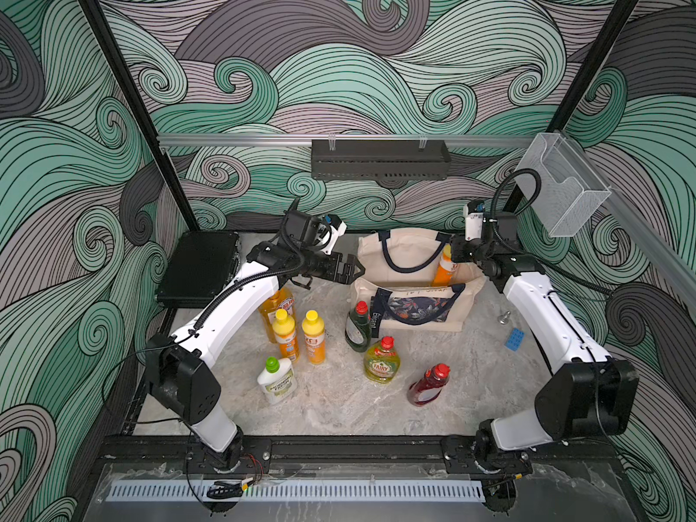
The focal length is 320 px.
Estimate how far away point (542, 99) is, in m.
0.892
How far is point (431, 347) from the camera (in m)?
0.929
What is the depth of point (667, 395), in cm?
64.4
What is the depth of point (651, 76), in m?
0.680
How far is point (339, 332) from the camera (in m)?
0.961
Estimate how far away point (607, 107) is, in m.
0.779
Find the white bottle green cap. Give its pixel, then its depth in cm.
(278, 382), 74.7 cm
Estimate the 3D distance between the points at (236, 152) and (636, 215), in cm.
106.2
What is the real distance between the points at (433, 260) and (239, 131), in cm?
71.2
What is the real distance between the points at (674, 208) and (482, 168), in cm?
51.9
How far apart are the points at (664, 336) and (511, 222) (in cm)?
40.9
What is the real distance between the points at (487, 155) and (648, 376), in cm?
71.1
